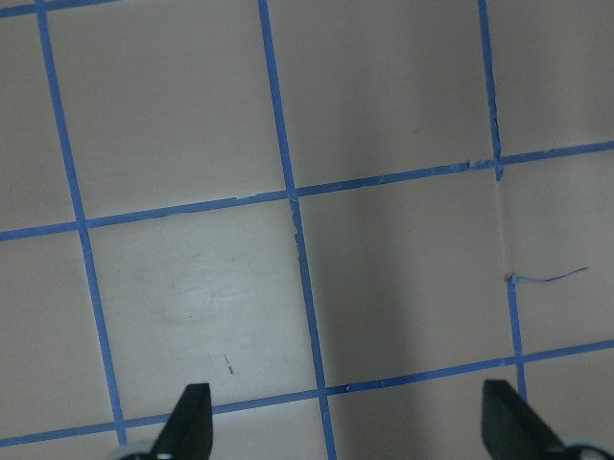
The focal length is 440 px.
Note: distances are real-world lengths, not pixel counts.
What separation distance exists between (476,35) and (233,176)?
31.8 centimetres

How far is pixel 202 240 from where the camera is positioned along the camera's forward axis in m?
0.509

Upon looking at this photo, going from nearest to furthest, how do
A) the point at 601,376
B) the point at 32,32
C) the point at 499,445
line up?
the point at 499,445 → the point at 32,32 → the point at 601,376

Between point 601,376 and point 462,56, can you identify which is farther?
point 601,376

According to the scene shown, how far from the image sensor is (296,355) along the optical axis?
1.726 feet

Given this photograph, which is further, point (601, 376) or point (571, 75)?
point (601, 376)

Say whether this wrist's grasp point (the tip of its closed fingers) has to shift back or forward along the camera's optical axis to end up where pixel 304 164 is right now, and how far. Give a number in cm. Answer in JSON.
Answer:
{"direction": "forward", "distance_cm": 34.7}

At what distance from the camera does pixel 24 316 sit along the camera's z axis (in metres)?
0.507

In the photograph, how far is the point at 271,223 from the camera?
0.511m

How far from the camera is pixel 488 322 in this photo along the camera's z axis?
1.750ft

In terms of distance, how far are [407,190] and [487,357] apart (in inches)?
8.91

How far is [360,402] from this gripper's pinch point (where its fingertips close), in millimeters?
405

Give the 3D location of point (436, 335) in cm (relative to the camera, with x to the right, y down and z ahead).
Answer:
(15.1, 12.5, 53.2)

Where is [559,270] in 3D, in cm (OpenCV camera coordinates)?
(30.0, 4.7, 53.2)

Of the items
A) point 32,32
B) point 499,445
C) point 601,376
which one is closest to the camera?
point 499,445

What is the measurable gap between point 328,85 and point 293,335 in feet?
0.955

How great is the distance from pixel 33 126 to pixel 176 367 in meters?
0.314

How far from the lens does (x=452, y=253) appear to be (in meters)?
0.524

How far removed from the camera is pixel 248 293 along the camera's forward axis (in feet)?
1.697

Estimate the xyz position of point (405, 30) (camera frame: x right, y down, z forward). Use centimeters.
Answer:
(10.7, -22.7, 49.9)

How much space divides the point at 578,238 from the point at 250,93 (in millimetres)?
420

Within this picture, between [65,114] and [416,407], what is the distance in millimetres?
528

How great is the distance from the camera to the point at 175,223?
506 mm

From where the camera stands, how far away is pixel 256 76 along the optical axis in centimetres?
49.6

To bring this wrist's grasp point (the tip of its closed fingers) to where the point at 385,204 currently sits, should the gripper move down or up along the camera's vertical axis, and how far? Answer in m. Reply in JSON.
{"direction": "up", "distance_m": 0.089}

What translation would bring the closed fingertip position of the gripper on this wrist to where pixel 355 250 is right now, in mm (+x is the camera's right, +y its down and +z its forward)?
(41, -36, 358)

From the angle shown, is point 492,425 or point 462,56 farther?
point 462,56
